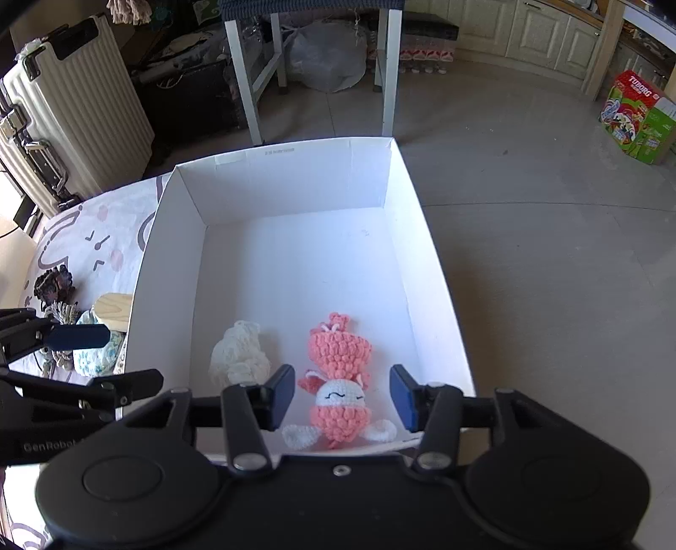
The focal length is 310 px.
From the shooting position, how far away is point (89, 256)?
40.0 centimetres

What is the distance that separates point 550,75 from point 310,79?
1.33m

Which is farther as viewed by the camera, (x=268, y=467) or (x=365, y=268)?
(x=365, y=268)

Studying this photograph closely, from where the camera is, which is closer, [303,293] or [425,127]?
[303,293]

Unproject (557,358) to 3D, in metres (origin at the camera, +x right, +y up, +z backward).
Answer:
(0.397, -0.121, -0.484)

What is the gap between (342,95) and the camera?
89.9 centimetres

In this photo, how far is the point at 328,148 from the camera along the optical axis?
331mm

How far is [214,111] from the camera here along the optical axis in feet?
2.38

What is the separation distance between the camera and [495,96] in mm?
933

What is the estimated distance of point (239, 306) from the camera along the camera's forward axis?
0.35 metres

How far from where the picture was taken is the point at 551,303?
0.54 m

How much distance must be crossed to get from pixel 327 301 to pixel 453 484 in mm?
310

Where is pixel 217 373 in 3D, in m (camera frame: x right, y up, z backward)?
(-0.123, -0.077, -0.280)

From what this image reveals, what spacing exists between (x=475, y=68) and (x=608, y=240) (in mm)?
989

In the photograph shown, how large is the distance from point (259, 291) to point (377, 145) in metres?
0.22

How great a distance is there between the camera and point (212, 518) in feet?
0.13

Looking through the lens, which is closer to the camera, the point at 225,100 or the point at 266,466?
the point at 266,466

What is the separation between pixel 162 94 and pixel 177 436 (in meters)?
0.94

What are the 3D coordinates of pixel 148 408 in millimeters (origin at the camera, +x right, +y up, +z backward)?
(-55, -32, -71)

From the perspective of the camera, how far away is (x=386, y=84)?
58.1 cm

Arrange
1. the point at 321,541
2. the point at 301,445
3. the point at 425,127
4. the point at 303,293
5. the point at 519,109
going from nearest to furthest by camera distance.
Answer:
the point at 321,541
the point at 301,445
the point at 303,293
the point at 425,127
the point at 519,109

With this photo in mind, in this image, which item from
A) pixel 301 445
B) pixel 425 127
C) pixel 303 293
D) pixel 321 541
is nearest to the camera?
pixel 321 541

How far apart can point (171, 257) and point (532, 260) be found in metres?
0.65
